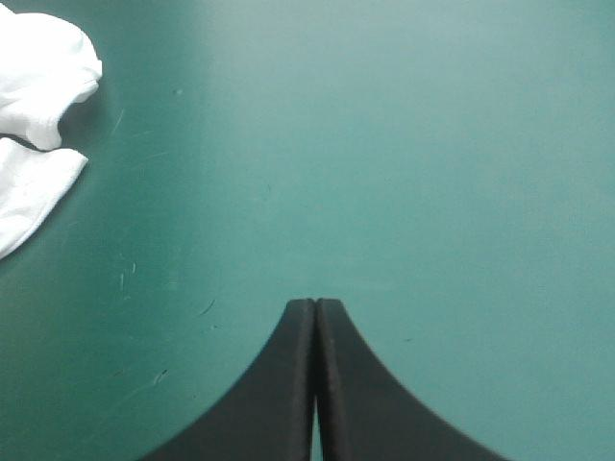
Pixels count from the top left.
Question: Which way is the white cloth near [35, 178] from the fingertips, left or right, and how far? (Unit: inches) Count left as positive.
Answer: 5.8

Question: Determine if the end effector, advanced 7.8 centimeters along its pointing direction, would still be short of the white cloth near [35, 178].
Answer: Yep

